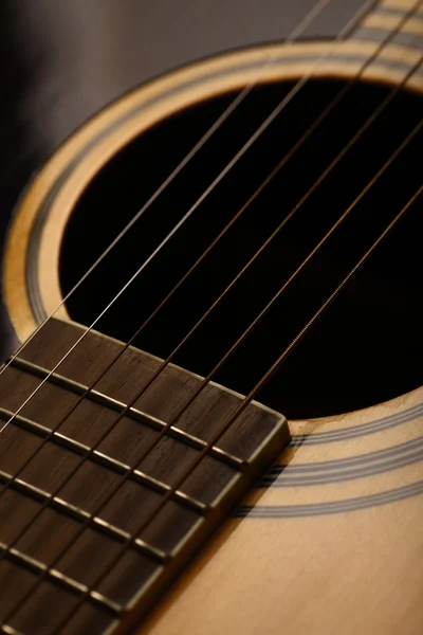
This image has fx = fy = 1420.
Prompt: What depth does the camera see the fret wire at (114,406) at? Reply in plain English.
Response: About 307mm.

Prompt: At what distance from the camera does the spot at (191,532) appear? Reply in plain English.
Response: About 285mm from the camera.

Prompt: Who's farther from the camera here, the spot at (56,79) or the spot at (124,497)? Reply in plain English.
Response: My answer is the spot at (56,79).

